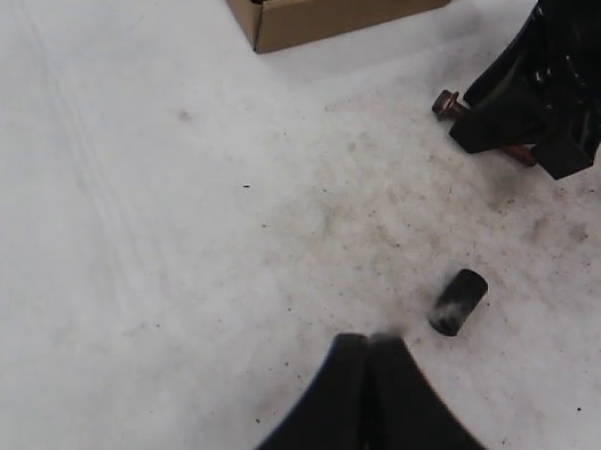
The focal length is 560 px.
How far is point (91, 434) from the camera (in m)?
0.24
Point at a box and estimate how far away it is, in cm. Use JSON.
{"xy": [355, 7], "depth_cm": 35.1}
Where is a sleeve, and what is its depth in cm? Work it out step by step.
Location: (458, 302)
Edge pixels: (436, 331), (477, 274)
Size in the image = sqrt((477 - 436)^2 + (331 - 274)^2) = 70 px
Physical size: about 3.7 cm
Depth = focal length * physical size / size in the image = 560 * 3.7 / 70 = 29.6 cm
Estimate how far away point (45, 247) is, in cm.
26.9
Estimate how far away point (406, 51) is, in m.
0.38
